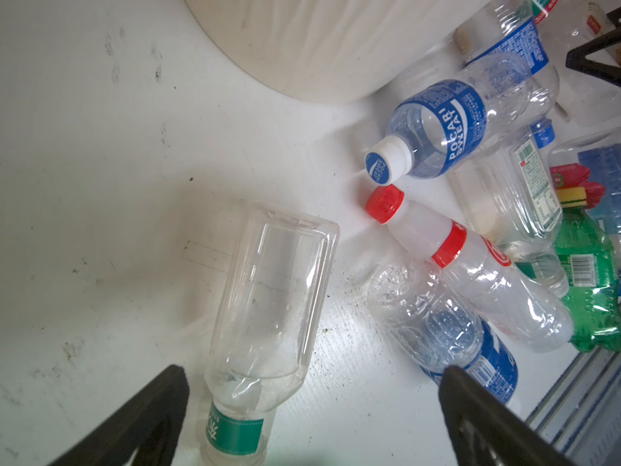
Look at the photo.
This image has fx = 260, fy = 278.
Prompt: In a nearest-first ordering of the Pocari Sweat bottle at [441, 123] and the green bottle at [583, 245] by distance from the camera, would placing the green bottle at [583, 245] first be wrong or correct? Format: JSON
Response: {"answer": "wrong"}

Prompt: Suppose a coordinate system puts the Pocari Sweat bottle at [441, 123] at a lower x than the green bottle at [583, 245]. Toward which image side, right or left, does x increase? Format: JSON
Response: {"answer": "right"}

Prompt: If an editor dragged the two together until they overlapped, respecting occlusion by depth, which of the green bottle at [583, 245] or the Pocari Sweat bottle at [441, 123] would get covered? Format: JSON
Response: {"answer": "the green bottle"}

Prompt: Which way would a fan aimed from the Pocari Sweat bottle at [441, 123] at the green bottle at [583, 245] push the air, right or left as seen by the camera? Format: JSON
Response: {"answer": "right"}

